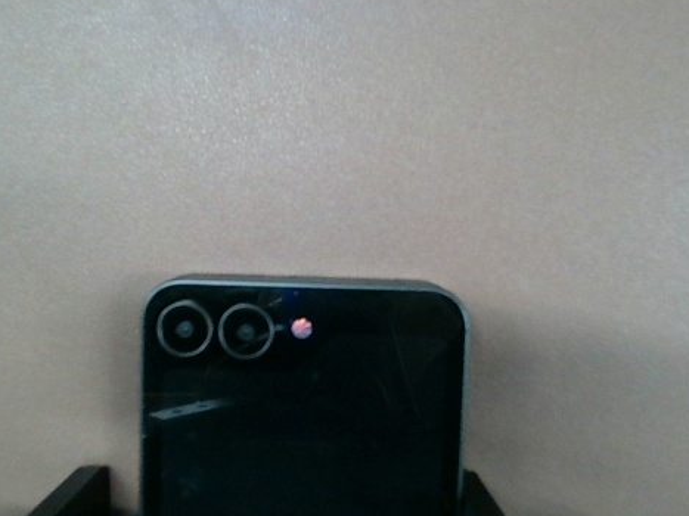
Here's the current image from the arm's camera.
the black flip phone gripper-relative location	Right 0.7 centimeters, up 2.8 centimeters, back 3.0 centimeters
